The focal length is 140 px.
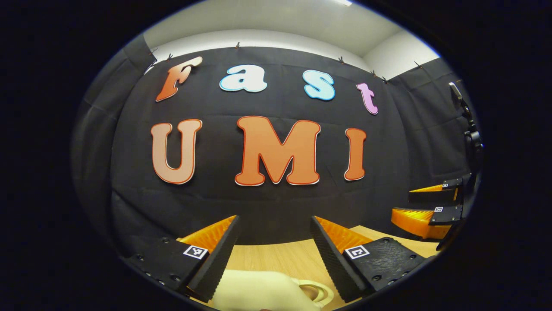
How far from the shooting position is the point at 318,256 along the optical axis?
508 mm

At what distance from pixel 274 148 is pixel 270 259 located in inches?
24.52

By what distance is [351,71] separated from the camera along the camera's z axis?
64.4cm

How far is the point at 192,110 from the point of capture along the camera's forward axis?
51.6cm

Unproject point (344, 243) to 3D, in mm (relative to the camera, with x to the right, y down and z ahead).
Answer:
(55, 76, 78)

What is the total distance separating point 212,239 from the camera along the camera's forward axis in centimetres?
8.8

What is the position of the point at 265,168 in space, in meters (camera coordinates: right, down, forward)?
(-0.037, 0.047, 0.559)

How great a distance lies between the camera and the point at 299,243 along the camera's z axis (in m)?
0.598

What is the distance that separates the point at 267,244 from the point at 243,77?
944mm

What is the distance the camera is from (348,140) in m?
0.622

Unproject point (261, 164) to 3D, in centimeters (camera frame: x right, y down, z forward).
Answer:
(-5.3, 2.9, 56.0)

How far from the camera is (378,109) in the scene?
671mm

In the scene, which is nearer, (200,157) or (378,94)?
(200,157)

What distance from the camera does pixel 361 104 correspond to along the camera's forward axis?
646mm

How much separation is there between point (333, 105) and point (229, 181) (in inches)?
25.35

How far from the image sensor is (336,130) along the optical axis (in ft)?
2.002

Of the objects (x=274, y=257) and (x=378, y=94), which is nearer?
(x=274, y=257)

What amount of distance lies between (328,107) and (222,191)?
26.03 inches

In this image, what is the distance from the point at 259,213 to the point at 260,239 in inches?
7.10

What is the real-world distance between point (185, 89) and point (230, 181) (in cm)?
57.0
